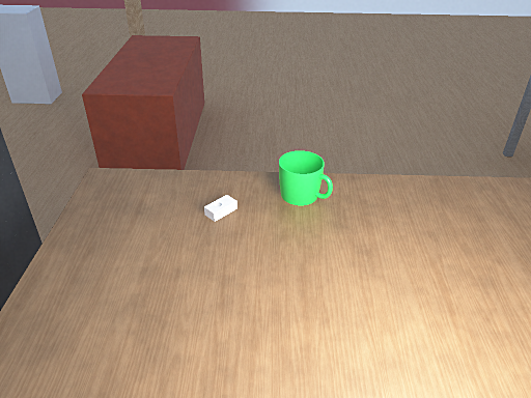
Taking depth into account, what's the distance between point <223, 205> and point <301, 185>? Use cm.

Roughly 16.2 cm.

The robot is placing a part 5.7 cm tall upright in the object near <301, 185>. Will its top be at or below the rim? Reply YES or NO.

YES.

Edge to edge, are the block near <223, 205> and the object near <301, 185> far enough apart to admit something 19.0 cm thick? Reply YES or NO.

NO.

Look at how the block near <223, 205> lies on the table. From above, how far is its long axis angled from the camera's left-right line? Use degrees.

Roughly 45°.

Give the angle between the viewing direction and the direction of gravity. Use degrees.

Roughly 54°.

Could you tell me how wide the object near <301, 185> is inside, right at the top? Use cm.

Roughly 9.0 cm.

